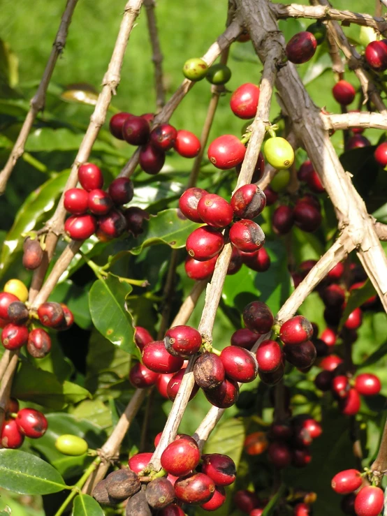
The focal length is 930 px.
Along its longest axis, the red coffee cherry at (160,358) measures 1.5 cm.
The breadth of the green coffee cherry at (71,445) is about 0.9 cm.
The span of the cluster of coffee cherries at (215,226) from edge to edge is 3.6 cm.
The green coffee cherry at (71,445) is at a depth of 42.1 cm.
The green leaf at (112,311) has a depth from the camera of 42.1 cm.
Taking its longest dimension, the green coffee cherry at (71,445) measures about 1.5 cm.
